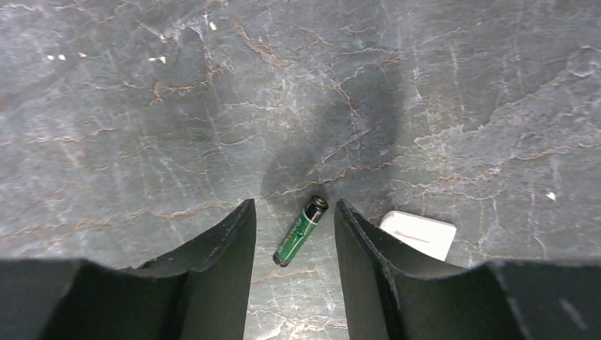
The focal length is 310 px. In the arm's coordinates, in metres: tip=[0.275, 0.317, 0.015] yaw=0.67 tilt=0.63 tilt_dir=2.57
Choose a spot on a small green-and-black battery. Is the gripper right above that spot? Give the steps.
Small green-and-black battery: at (301, 231)
Spot straight below the gripper: (299, 199)
Error right in the picture ≈ 0.002 m
Error up in the picture ≈ -0.015 m
Picture right, in the arm's axes = (cos(yaw), sin(yaw)) = (cos(0.67), sin(0.67)) = (0.784, 0.621)
Picture up, in the arm's axes = (-sin(yaw), cos(yaw)) = (-0.621, 0.784)
Move = error right * picture right + error up * picture up = 0.002 * (0.784, 0.621) + (-0.015) * (-0.621, 0.784) = (0.011, -0.011) m
New position = tip + move = (0.275, 0.317) + (0.011, -0.011) = (0.286, 0.306) m
Distance to move = sqrt(0.011^2 + (-0.011)^2) = 0.016 m
Lined up (within 0.02 m)? 0.016 < 0.02, so yes
